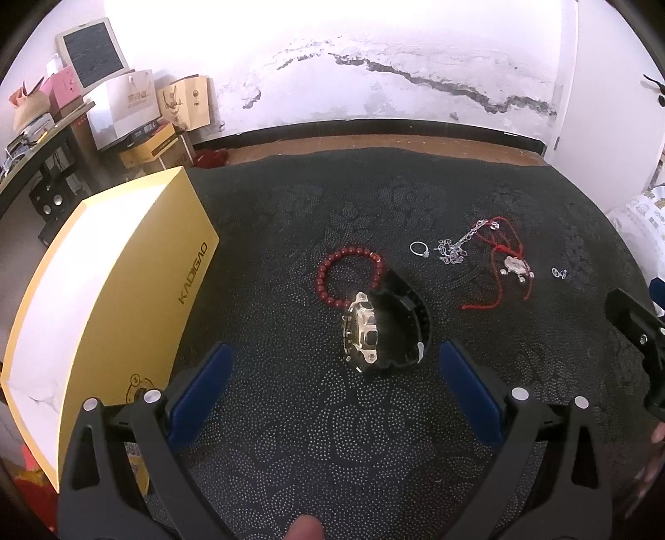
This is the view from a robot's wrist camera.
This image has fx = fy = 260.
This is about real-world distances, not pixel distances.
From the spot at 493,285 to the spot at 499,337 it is 56mm.
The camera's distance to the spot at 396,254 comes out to 253mm.
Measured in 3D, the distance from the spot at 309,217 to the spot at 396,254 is 112mm.
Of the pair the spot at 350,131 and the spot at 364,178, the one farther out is the spot at 350,131.
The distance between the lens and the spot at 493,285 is 219mm.
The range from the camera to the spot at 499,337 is 187mm.
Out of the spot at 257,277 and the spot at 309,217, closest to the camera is the spot at 257,277.
